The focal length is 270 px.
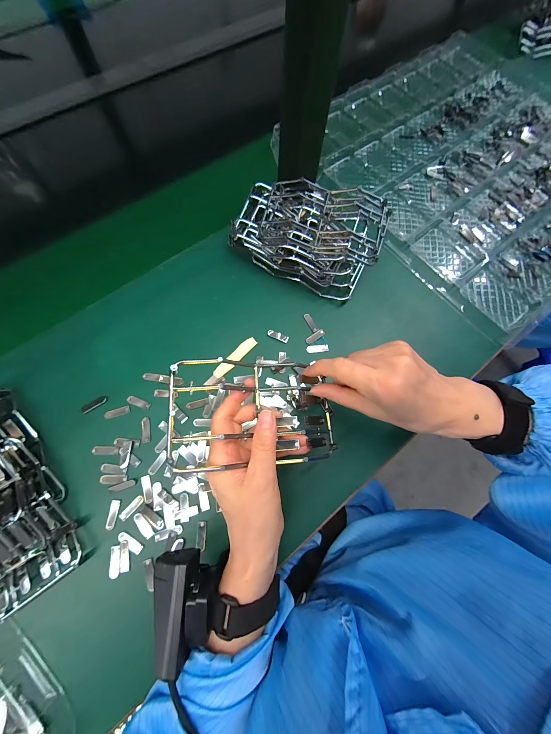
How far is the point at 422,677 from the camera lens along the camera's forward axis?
15.3 centimetres

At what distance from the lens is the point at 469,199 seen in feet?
1.393

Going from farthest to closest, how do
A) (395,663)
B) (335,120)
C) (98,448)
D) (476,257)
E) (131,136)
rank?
(131,136) → (335,120) → (476,257) → (98,448) → (395,663)

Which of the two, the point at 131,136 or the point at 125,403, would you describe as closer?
the point at 125,403

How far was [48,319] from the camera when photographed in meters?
0.379

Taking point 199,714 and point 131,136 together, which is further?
point 131,136

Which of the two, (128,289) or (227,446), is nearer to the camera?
(227,446)

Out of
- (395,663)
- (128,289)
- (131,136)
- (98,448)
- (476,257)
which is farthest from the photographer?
(131,136)

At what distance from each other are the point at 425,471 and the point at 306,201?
1.000 meters

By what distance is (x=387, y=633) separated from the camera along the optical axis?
17.8cm

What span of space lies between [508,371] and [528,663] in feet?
4.501

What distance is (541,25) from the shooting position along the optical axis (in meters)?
0.585

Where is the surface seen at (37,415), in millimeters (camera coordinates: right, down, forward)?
(-270, 55, 302)

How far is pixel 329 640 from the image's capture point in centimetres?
19.5

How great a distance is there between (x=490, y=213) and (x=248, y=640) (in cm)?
62.3

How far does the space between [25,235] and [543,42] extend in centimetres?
175.0

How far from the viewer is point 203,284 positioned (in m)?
0.363

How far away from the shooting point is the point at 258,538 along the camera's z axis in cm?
19.5

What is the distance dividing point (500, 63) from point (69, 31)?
101.5 cm

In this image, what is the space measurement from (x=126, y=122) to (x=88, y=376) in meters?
1.009

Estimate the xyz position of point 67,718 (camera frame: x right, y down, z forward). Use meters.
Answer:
(-0.182, 0.309, 0.233)

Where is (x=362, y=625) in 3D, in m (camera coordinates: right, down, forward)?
(0.063, 0.189, 0.194)

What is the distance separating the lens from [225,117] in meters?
0.853
